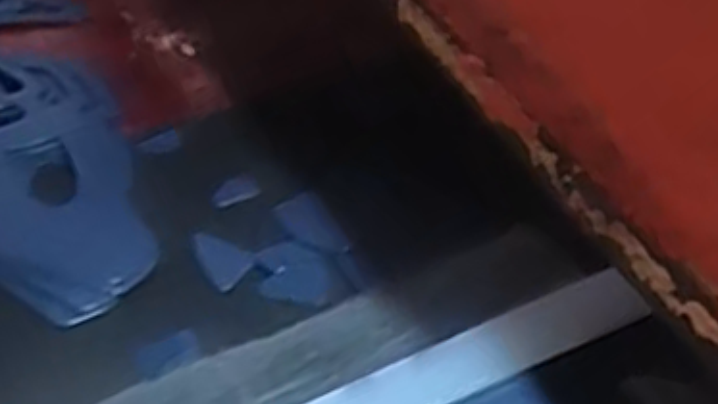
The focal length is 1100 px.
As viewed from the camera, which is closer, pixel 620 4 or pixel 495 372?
pixel 620 4

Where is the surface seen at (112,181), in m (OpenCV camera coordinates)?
(-0.113, -0.009, 0.504)

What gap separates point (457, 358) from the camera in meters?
0.41

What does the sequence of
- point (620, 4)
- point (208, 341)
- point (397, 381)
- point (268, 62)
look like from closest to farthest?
point (620, 4), point (397, 381), point (208, 341), point (268, 62)

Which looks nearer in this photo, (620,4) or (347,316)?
(620,4)

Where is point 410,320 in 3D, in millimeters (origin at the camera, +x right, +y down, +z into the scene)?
(22, 51, 476)

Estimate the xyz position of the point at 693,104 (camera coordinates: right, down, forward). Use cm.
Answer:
(10.6, -3.1, 35.0)

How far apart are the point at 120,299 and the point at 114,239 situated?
0.092 feet

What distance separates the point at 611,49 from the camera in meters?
0.37

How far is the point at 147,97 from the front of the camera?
0.56 meters

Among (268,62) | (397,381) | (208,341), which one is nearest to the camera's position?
(397,381)

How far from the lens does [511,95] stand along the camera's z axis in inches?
16.04

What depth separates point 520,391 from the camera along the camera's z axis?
0.41 metres

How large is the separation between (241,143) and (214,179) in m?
0.03

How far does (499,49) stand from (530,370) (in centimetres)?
12.1

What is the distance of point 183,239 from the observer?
488 mm

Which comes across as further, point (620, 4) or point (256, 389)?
point (256, 389)

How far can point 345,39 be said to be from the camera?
0.60m

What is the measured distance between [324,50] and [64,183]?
16.4 cm

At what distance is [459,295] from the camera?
48.8 centimetres

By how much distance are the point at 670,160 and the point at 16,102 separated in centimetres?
32.2

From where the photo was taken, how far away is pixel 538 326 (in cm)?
42.7
